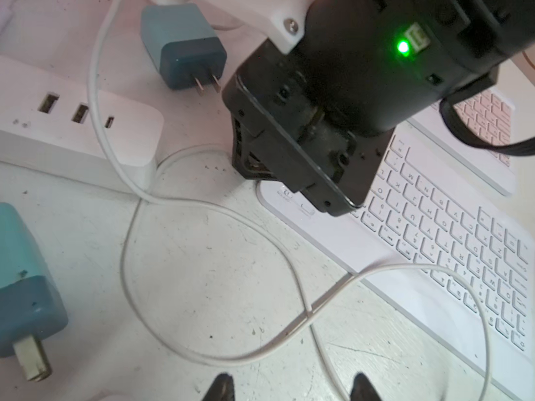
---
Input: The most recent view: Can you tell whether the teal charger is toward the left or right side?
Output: Left.
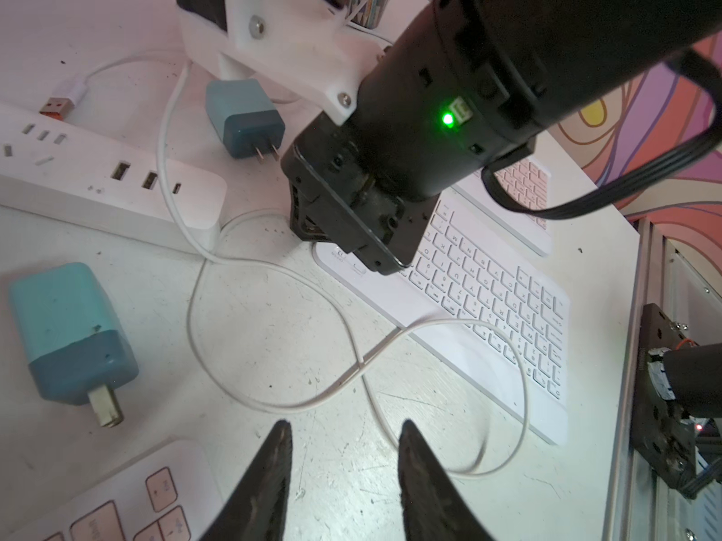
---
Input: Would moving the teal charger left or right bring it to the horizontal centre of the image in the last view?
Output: Right.
